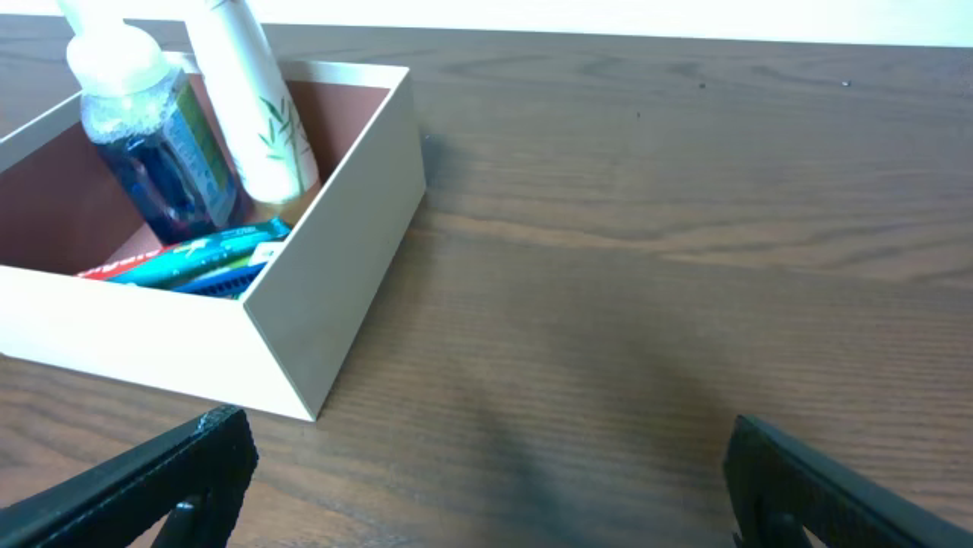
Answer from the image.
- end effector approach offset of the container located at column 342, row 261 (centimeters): 16
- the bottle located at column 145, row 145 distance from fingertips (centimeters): 26
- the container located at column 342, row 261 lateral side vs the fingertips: left
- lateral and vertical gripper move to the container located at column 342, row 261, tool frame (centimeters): left 7 and down 3
